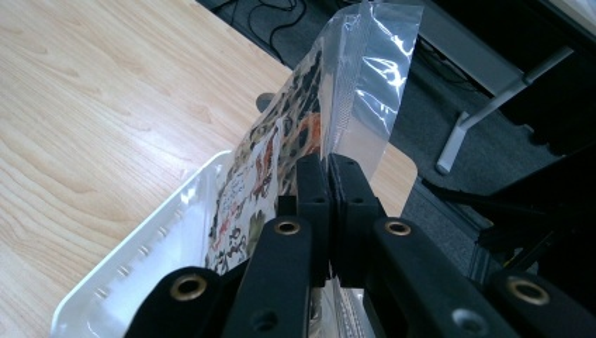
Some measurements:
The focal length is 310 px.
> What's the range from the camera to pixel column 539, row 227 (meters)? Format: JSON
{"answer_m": 1.039}
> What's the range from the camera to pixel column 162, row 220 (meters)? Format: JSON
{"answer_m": 0.313}
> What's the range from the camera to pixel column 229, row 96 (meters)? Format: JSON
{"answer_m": 0.445}
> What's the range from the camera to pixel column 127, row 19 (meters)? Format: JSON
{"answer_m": 0.449}
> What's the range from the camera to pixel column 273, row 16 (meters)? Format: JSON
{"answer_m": 1.525}
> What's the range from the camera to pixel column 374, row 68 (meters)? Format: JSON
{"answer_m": 0.140}
